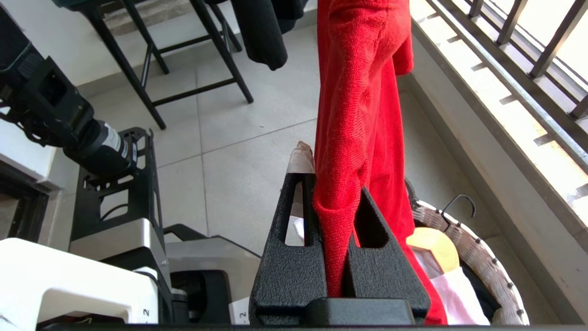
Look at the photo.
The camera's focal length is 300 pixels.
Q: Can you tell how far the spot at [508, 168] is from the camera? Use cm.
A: About 70.3 centimetres
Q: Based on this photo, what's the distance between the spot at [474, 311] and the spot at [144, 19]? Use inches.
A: About 60.1 inches
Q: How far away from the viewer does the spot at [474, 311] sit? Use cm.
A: About 44.5 centimetres
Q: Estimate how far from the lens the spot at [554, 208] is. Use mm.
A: About 598 millimetres
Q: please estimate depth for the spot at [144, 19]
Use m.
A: About 1.299 metres
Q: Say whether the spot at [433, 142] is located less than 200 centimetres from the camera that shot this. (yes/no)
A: Yes
